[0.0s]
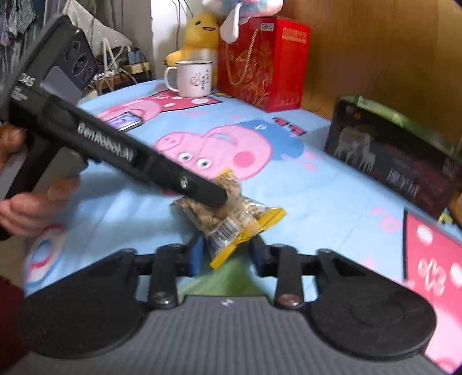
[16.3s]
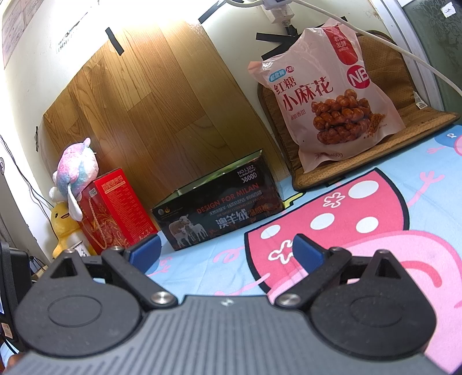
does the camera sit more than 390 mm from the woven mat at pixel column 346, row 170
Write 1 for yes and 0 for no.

0

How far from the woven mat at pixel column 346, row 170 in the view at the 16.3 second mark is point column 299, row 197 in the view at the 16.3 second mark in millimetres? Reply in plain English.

The woven mat at pixel column 346, row 170 in the view at the 16.3 second mark lies at a distance from point column 299, row 197 in the view at the 16.3 second mark of about 85 mm.

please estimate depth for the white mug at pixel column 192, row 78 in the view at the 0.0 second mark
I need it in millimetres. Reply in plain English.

From the look of it, the white mug at pixel column 192, row 78 in the view at the 0.0 second mark is 422 mm from the camera.

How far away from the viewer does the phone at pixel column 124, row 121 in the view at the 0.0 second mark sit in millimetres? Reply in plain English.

From the lens, the phone at pixel column 124, row 121 in the view at the 0.0 second mark is about 350 mm away.

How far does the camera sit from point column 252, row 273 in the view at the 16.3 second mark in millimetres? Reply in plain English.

From the look of it, point column 252, row 273 in the view at the 16.3 second mark is 219 mm from the camera.

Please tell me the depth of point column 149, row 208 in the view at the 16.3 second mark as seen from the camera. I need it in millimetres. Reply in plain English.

The camera is separated from point column 149, row 208 in the view at the 16.3 second mark by 549 mm.

